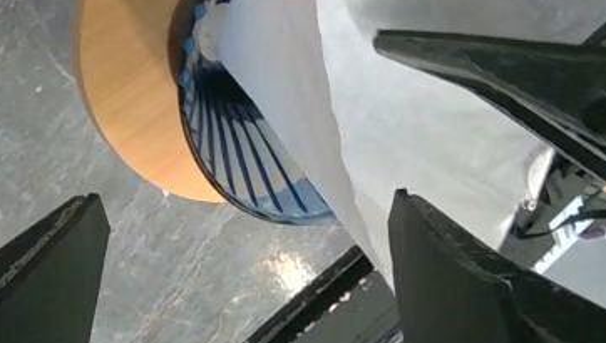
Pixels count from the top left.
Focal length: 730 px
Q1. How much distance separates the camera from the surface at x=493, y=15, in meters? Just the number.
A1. 0.190

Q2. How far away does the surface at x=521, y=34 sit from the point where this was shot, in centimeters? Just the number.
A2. 19.6

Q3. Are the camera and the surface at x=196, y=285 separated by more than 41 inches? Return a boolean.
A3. false

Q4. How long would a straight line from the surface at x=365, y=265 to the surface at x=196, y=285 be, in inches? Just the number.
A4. 5.2

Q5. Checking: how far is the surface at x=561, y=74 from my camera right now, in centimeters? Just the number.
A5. 15.3

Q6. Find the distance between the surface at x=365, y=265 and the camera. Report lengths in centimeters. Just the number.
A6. 52.2

